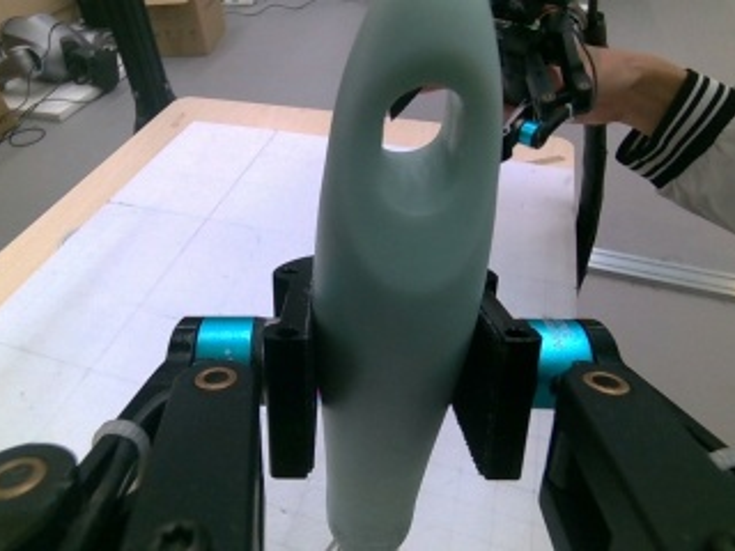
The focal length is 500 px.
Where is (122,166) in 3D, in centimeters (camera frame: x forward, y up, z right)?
(62.3, 14.2, -31.7)

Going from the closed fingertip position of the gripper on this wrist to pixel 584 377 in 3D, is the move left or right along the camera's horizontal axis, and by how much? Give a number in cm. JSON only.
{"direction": "right", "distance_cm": 3.0}

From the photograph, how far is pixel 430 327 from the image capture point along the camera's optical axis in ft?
0.269

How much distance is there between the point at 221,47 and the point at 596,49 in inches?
101.51

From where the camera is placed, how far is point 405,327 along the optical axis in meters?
0.081

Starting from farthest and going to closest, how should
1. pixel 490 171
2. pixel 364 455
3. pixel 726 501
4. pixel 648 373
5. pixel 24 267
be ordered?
pixel 648 373 > pixel 24 267 > pixel 364 455 > pixel 490 171 > pixel 726 501

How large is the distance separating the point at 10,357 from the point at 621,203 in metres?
1.624

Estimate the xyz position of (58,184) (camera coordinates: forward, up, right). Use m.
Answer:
(1.675, 0.321, -1.090)

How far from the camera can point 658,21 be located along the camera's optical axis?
2.502m

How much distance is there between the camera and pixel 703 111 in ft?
1.247

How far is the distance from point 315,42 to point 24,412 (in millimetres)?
2544

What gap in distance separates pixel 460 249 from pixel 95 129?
225.2 centimetres

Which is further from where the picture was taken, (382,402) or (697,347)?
(697,347)

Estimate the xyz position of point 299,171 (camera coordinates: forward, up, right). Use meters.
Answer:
(0.593, 0.125, -0.082)

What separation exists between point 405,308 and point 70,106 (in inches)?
95.89

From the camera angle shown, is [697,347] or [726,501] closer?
[726,501]

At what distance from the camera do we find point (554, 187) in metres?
0.570

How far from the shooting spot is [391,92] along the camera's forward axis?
0.067 metres

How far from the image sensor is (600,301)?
1277 mm

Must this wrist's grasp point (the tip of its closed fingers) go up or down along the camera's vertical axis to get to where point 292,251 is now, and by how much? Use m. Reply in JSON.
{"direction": "up", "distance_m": 0.031}

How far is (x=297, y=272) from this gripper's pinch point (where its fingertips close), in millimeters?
19

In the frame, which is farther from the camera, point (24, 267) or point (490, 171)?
point (24, 267)

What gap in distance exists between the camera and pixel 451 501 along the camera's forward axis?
325mm

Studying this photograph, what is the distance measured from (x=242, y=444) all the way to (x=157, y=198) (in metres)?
0.561

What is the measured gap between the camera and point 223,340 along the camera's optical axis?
8.5cm

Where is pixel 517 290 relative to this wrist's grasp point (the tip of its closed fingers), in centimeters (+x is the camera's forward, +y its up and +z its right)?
(34.4, -0.6, 13.3)

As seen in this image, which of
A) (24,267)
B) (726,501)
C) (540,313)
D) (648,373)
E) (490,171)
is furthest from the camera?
(648,373)
